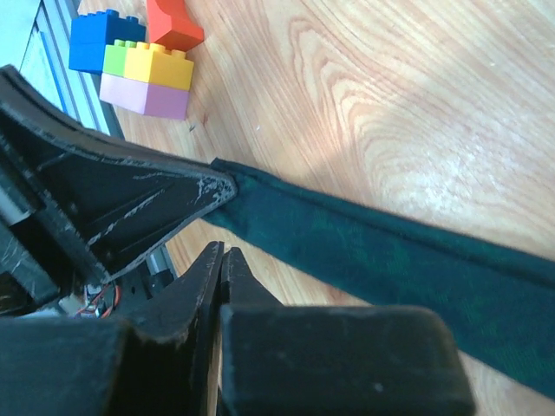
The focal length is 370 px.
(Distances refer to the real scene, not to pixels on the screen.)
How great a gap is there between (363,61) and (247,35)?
76 mm

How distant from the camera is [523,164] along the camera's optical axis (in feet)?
0.438

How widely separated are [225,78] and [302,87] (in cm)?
5.8

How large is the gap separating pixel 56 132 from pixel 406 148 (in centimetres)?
14.1

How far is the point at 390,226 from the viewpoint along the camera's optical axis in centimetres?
16.0

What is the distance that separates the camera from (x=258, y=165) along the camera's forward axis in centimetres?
20.8

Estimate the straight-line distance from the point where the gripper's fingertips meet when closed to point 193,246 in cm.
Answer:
10.7

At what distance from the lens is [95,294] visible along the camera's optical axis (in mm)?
312

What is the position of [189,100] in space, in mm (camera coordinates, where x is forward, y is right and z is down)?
(243, -59, -72)

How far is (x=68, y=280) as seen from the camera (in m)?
0.153

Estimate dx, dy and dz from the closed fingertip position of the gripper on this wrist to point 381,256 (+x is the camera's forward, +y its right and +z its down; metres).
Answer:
(0.014, 0.065, 0.004)

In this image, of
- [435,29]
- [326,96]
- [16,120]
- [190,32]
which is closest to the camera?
[16,120]

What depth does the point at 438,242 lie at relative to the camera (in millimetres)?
149

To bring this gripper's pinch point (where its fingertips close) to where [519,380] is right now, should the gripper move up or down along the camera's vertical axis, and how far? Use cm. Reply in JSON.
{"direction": "down", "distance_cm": 4.2}

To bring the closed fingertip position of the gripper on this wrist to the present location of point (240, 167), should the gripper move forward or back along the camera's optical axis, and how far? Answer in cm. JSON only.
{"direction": "forward", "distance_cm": 6.2}

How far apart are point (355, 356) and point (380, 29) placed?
16.0 cm

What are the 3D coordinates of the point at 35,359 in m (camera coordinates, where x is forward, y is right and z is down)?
(0.029, -0.020, 0.013)

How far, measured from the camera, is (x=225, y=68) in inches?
8.64

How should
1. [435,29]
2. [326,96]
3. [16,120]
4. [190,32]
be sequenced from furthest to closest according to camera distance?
1. [190,32]
2. [326,96]
3. [435,29]
4. [16,120]

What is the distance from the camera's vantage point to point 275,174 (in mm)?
201

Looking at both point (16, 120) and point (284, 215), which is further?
point (284, 215)

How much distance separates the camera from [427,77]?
15.0cm

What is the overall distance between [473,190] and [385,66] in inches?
2.42

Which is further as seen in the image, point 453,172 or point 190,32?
point 190,32

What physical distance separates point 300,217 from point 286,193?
1.4 cm

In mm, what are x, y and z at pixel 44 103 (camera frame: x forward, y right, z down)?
(150, -100, -45)

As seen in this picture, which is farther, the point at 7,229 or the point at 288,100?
the point at 288,100
